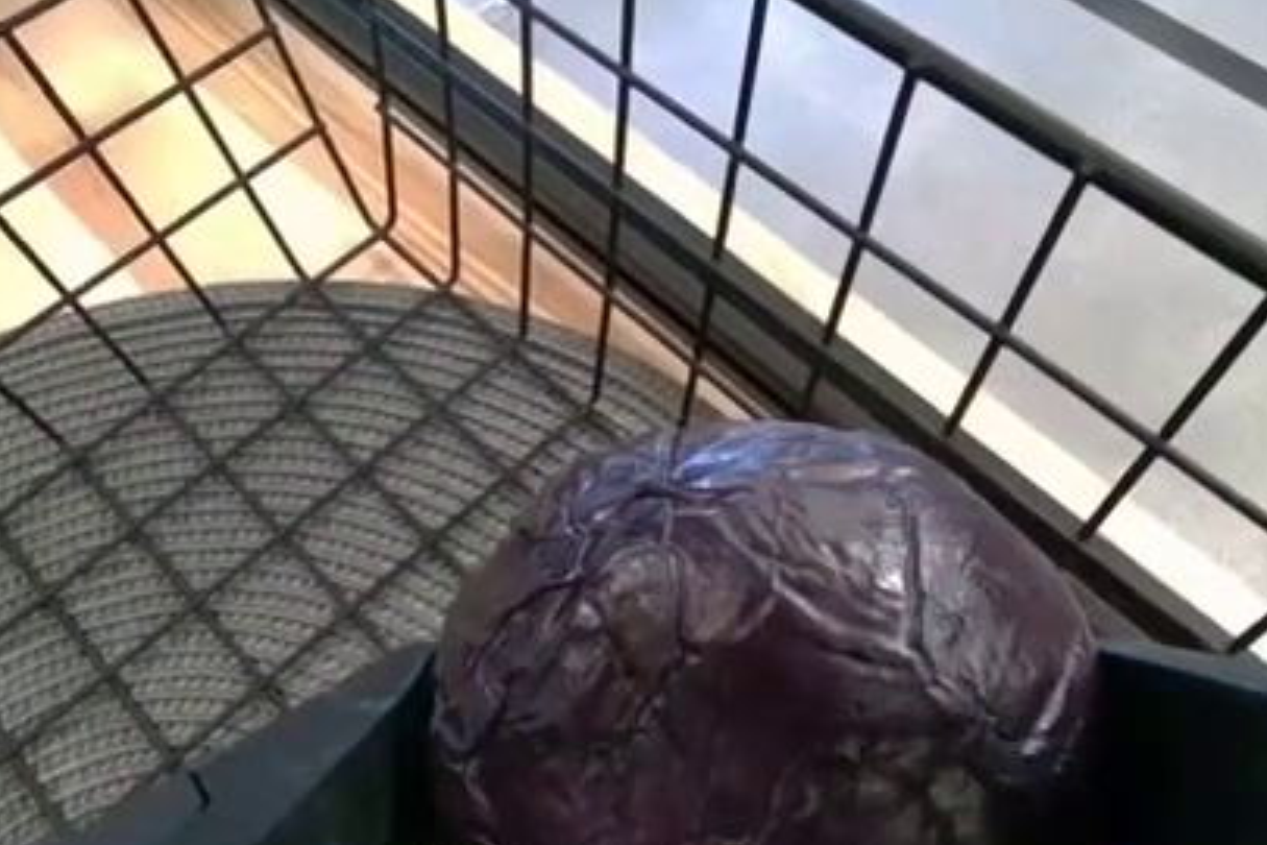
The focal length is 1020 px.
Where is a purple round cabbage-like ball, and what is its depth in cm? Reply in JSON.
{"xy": [768, 727], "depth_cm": 7.9}
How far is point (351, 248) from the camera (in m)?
0.289
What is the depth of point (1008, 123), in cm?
13.9
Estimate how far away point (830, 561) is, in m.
0.082
